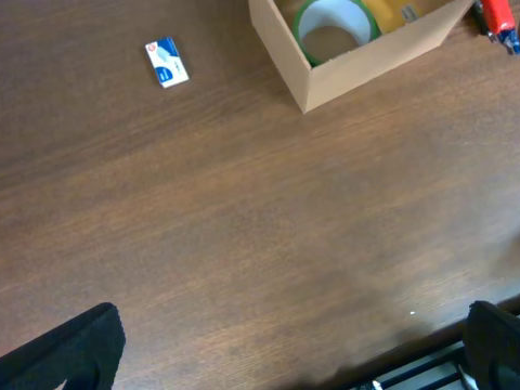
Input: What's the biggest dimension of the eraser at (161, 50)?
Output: I'd put the eraser at (161, 50) at 5.4cm.
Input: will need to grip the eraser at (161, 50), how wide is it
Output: About 3.0cm, judging by the image.
